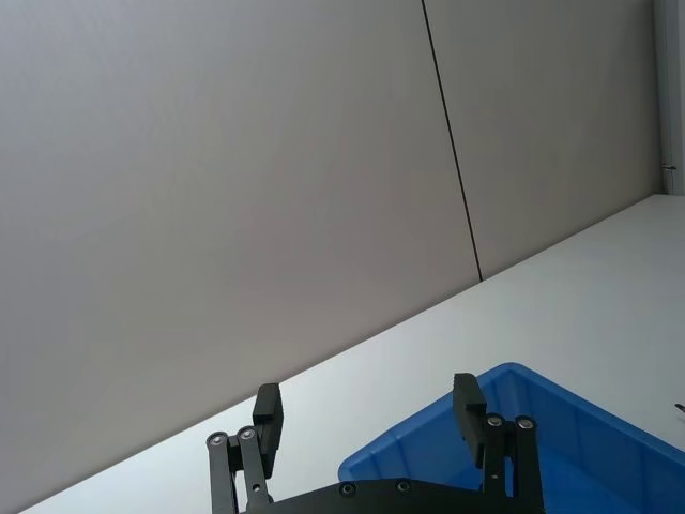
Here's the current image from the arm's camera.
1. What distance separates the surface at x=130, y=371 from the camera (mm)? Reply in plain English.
The surface at x=130, y=371 lies at roughly 491 millimetres from the camera.
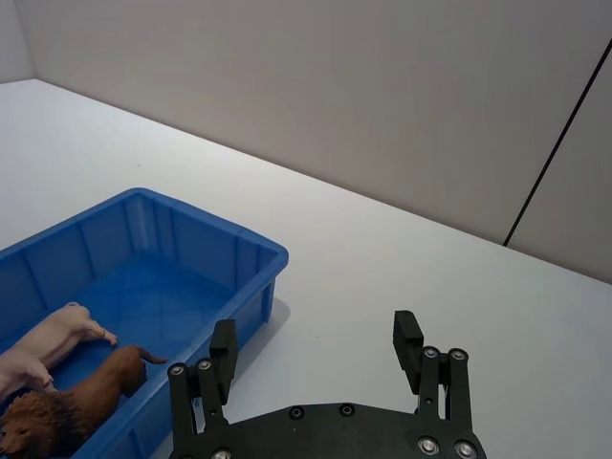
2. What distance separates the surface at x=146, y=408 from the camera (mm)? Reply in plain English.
The surface at x=146, y=408 lies at roughly 200 millimetres from the camera.
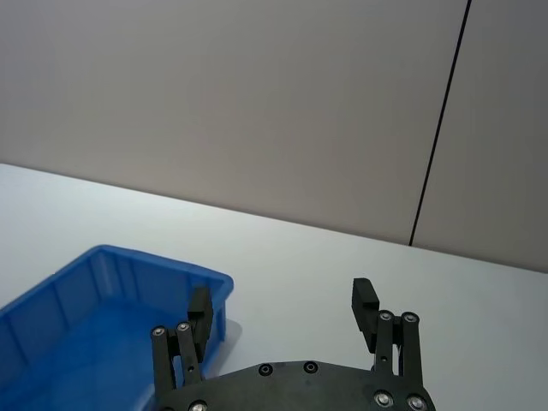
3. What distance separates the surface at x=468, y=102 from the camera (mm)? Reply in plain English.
The surface at x=468, y=102 lies at roughly 432 millimetres from the camera.
